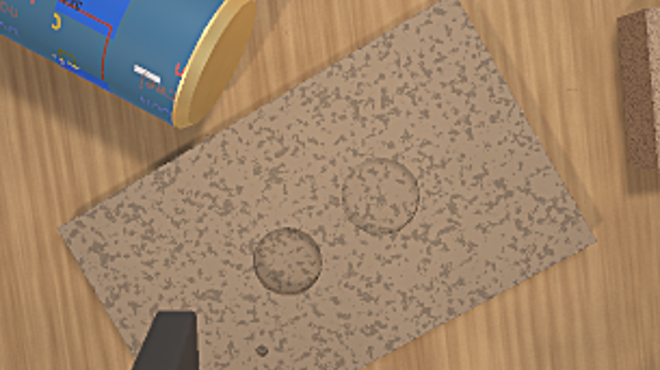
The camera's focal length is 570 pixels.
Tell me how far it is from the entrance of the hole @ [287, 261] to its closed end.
0.7 cm
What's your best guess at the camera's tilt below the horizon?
83 degrees
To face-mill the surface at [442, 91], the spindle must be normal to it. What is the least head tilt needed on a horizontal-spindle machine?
90 degrees
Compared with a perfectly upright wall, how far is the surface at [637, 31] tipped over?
1 degree
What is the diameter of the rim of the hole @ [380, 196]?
3.6 cm
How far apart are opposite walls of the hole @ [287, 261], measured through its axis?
3.2 cm
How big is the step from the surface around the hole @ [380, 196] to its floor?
0.3 cm
